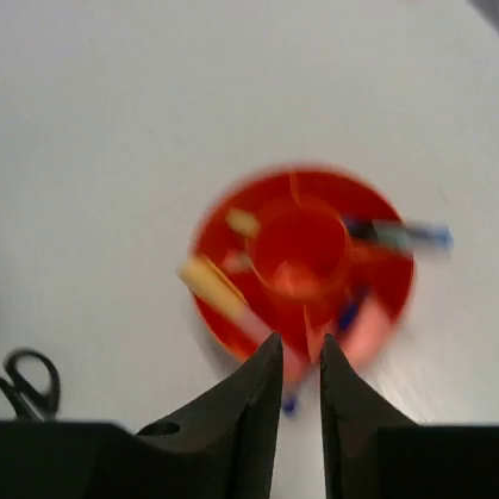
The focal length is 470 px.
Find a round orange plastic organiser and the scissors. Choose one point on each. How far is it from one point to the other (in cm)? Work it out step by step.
Round orange plastic organiser: pixel (305, 273), depth ~ 35.1 cm
Scissors: pixel (32, 405), depth ~ 37.2 cm
Difference in the image plane ~ 24.5 cm
Depth difference = 37.2 - 35.1 = 2.1 cm
Straight-line distance = sqrt(difference in the image plane**2 + depth difference**2) = sqrt(24.5**2 + 2.1**2) = 24.6 cm
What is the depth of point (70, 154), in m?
0.455
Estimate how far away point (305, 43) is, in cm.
49.1
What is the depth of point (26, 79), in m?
0.489
